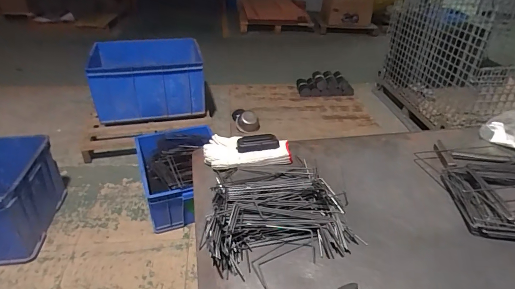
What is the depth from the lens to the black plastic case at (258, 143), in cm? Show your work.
Edges: (236, 145), (278, 140)
Actual size parallel to the image plane ≈ 10.7 cm
Apparent size = √((278 - 236)² + (145 - 140)²) = 42 px
Focal length ≈ 340 px
Depth = focal length · actual size / apparent size = 340 · 10.7 / 42 = 86.6 cm
